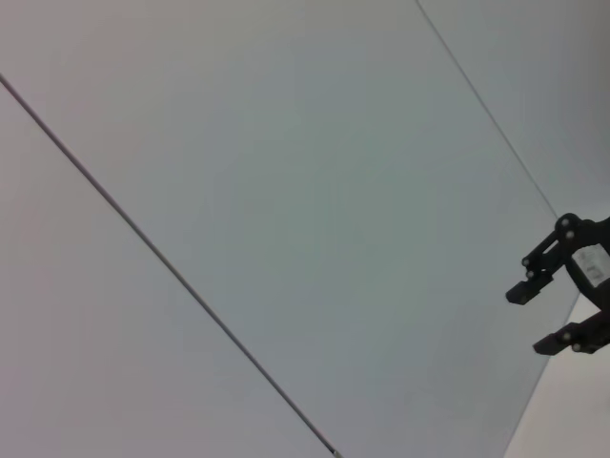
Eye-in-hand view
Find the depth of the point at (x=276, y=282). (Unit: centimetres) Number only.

46.6

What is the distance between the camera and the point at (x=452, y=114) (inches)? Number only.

25.3

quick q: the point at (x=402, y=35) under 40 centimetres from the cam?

No

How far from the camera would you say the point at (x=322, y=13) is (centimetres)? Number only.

54.3

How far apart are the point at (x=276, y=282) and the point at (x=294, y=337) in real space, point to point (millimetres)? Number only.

46

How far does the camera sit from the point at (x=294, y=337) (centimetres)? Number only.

46.9

